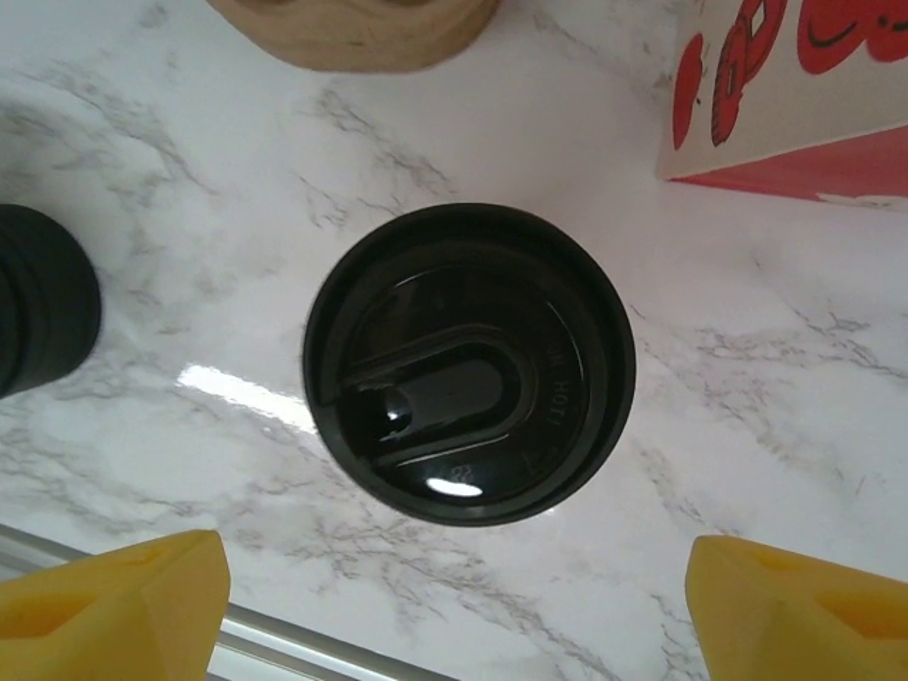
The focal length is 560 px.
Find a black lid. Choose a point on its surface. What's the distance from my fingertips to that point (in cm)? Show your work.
Where the fingertips would meet: at (457, 560), depth ≈ 9.3 cm
Black lid: at (468, 348), depth ≈ 13.4 cm
Ahead = object depth - fingertip depth = 13.4 - 9.3 = 4.1 cm
Right of the fingertips ≈ 0.3 cm
Down from the fingertips ≈ -3.5 cm
Total distance = √(ahead² + right² + down²) = √(4.1² + 0.3² + (-3.5)²) = 5.4 cm
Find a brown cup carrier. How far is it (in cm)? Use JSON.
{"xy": [314, 34], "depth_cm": 17.3}
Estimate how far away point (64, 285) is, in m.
0.248
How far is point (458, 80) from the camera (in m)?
0.236
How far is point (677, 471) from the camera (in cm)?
26.3
